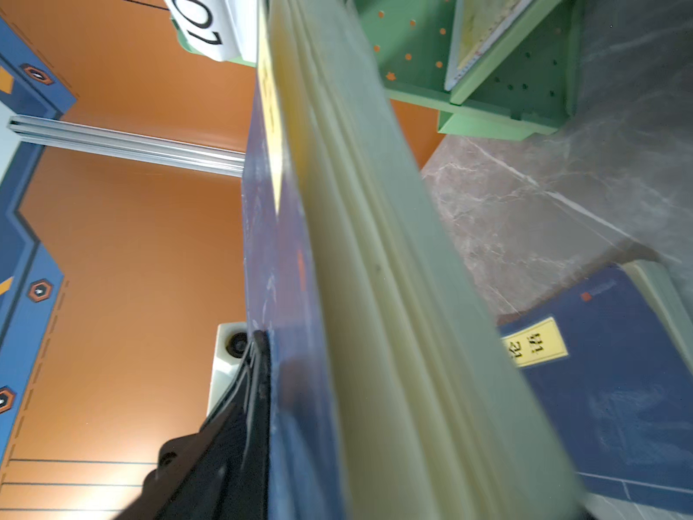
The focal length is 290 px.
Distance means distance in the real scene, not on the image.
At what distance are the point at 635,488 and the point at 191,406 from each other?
2.265ft

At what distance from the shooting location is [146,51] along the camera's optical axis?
1.597 ft

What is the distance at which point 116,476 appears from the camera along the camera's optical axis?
58.4 cm

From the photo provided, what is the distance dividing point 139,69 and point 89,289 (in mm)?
438

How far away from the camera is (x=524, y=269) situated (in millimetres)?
315

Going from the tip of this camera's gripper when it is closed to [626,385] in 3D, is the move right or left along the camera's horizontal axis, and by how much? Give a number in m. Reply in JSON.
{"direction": "right", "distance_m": 0.186}

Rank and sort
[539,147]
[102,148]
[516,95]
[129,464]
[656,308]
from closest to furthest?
[656,308], [516,95], [539,147], [129,464], [102,148]

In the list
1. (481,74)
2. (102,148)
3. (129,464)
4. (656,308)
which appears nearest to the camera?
(656,308)

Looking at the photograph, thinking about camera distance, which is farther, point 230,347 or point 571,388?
point 571,388

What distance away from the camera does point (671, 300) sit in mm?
178

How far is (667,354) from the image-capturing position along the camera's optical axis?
0.553ft

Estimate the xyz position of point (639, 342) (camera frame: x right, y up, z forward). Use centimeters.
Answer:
(18.7, -4.9, 18.2)

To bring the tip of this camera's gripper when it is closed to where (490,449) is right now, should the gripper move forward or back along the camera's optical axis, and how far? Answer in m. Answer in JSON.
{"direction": "back", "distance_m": 0.041}

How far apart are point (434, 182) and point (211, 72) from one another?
18.07 inches

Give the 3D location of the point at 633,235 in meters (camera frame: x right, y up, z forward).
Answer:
(0.213, 0.017, 0.210)

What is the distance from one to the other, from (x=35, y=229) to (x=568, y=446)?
98.0 centimetres

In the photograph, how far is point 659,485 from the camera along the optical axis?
0.567 feet

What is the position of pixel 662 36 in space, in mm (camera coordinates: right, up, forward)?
(230, 152, 202)

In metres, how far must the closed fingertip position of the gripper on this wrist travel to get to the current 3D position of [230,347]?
0.141

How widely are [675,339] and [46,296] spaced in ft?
3.102

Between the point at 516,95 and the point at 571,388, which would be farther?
the point at 516,95

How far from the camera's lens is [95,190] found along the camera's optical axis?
27.35 inches

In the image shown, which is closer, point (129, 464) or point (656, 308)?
point (656, 308)

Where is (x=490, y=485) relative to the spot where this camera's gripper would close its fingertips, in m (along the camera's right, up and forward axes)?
(0.024, 0.010, -0.043)

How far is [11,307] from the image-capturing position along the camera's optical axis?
0.617 meters

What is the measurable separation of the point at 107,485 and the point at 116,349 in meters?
0.235

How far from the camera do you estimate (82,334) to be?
0.627 m
